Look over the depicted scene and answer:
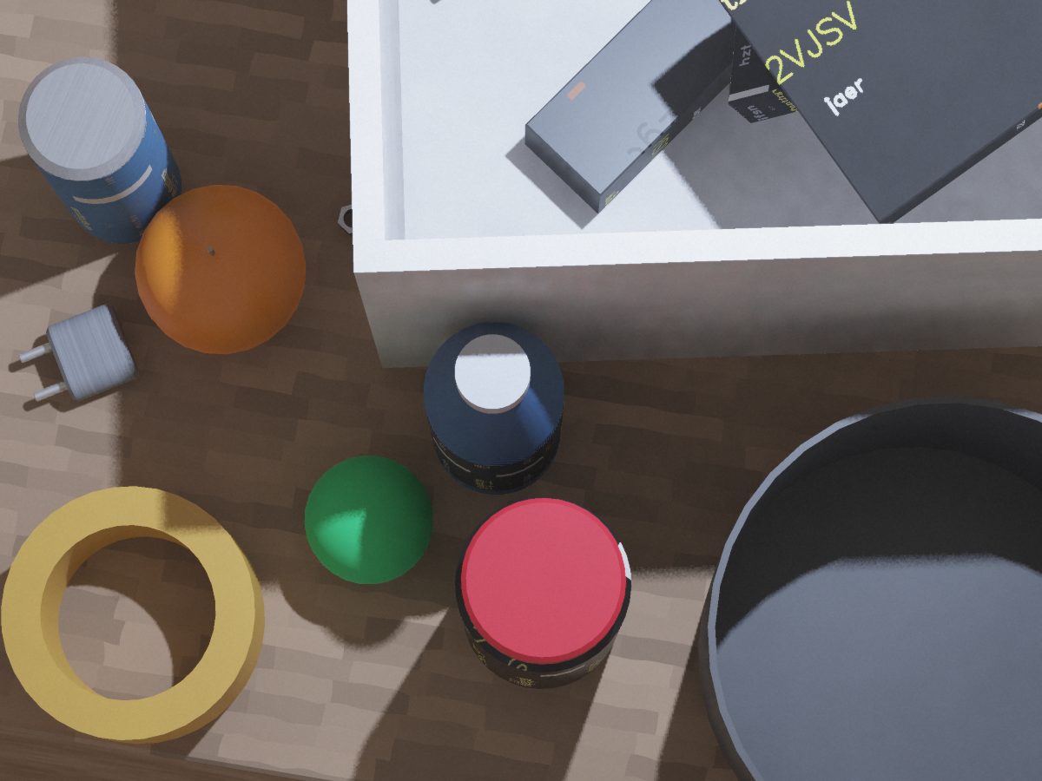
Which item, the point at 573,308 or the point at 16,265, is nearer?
the point at 573,308

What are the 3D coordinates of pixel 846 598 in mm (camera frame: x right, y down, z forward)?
(146, 93, 1276)

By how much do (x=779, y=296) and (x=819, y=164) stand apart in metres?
0.169

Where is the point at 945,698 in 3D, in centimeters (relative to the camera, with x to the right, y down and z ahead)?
(18.9, 13.8, 126.9)

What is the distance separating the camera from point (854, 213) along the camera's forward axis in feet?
4.281

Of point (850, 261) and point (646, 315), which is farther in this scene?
point (646, 315)

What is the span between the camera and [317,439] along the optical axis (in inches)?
50.85

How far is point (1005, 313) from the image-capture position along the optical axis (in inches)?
47.73

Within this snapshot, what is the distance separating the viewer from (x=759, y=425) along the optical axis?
4.240 feet

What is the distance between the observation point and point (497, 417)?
114.8 cm

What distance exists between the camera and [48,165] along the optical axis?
117.6 cm

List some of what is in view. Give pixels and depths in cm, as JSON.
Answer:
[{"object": "jar", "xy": [543, 591], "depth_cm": 112.9}, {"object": "ball", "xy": [368, 520], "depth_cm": 122.9}]

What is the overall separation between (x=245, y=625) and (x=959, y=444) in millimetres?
326

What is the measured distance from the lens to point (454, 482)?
4.227 feet

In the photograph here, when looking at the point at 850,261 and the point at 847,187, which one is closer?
the point at 850,261

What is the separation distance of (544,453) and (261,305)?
0.141m

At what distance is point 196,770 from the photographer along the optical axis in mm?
2037

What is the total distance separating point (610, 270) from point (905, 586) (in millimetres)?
267
